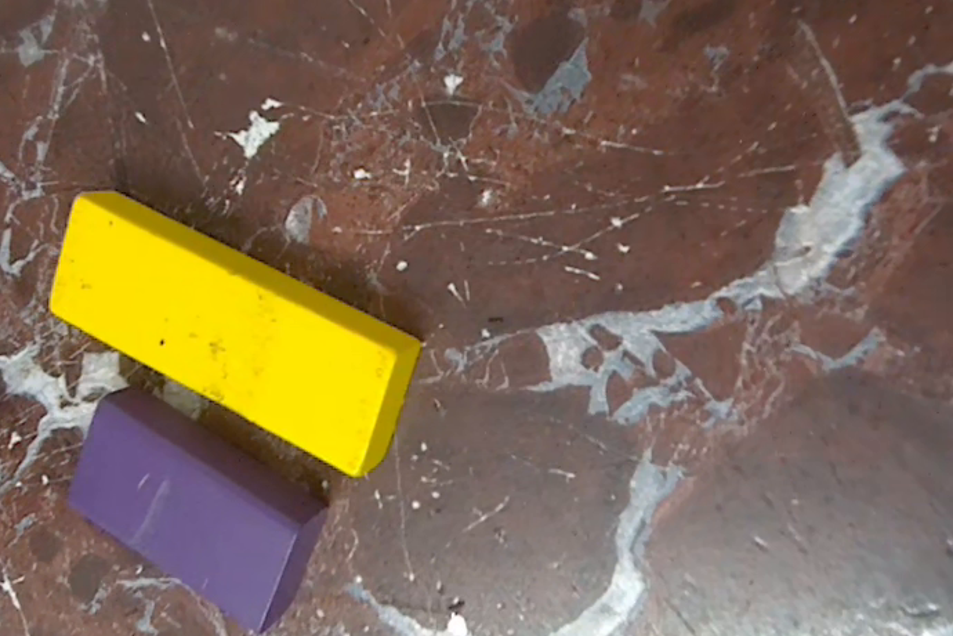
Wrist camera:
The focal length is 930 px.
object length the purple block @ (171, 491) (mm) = 64
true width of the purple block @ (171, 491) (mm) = 33
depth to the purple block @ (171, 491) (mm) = 227
